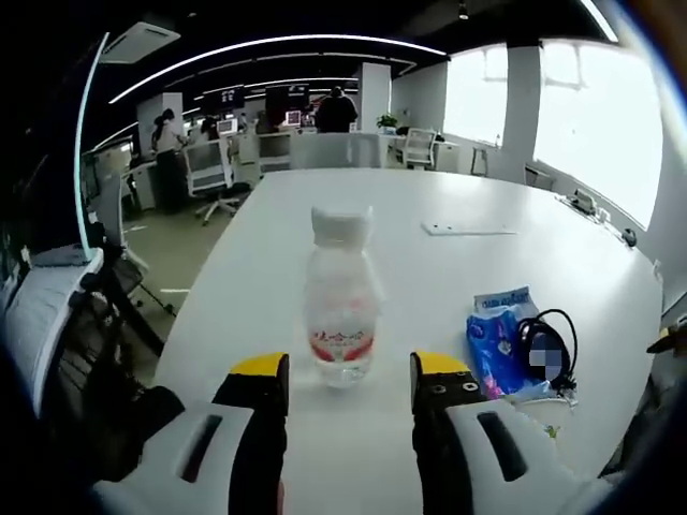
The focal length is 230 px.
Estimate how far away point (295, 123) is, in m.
2.744
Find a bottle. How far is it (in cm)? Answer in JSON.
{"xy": [341, 292], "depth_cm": 12.4}
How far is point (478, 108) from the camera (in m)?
2.745
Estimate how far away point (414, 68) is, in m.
4.224
